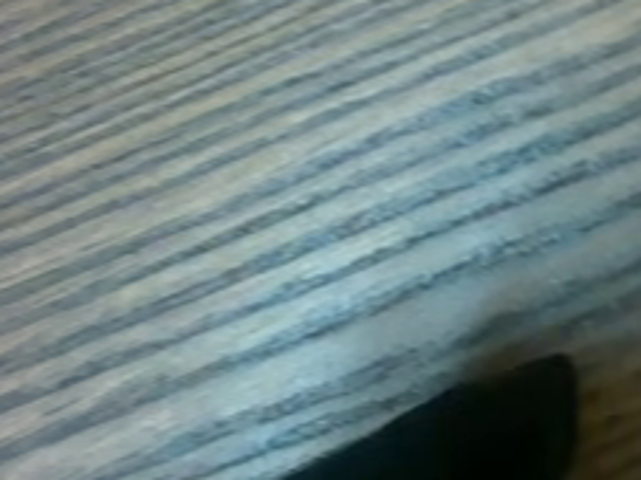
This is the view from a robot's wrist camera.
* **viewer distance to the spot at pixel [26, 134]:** 0.122 m
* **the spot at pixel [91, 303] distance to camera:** 0.116 m
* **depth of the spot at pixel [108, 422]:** 0.113 m
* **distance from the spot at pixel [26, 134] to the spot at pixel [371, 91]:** 0.043 m
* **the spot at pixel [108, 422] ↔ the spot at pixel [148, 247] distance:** 0.021 m
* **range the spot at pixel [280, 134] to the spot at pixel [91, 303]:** 0.030 m
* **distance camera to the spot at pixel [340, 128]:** 0.112 m
